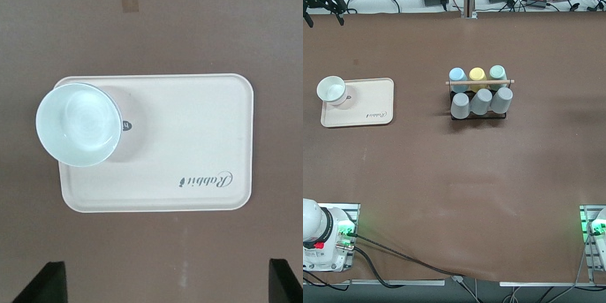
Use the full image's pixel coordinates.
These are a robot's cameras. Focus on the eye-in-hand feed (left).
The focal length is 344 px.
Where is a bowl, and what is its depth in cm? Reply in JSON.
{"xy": [79, 123], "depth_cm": 51.9}
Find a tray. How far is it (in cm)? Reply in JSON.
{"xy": [188, 142], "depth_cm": 54.6}
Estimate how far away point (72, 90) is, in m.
0.489
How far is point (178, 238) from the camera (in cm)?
58.4
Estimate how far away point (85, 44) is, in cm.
51.2
